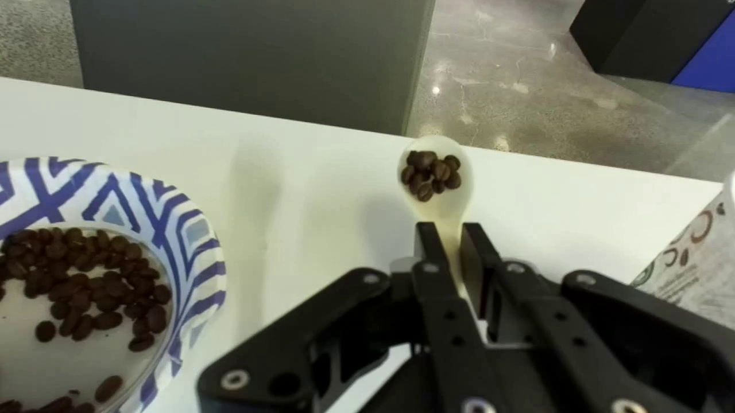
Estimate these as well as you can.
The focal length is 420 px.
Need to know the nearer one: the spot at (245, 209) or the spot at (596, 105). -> spot at (245, 209)
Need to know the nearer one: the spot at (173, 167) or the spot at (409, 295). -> spot at (409, 295)
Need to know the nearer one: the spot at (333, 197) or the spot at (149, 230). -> spot at (149, 230)
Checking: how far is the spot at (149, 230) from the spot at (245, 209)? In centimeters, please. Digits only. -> 5.3
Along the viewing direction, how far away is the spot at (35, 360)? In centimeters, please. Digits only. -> 17.9
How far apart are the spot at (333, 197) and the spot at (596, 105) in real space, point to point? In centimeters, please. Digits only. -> 192.4
